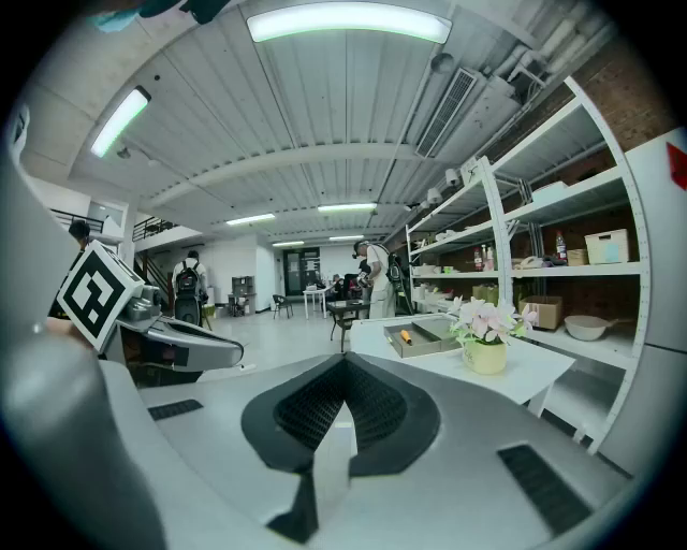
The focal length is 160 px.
Of the screwdriver at [407, 336] and the box at [429, 347], the one farther from the camera is the screwdriver.
As far as I can tell, the spot at pixel [338, 227] is 17.4 feet from the camera.
A straight line from the screwdriver at [407, 336] to the spot at pixel [459, 266] would be 7.9 feet long.
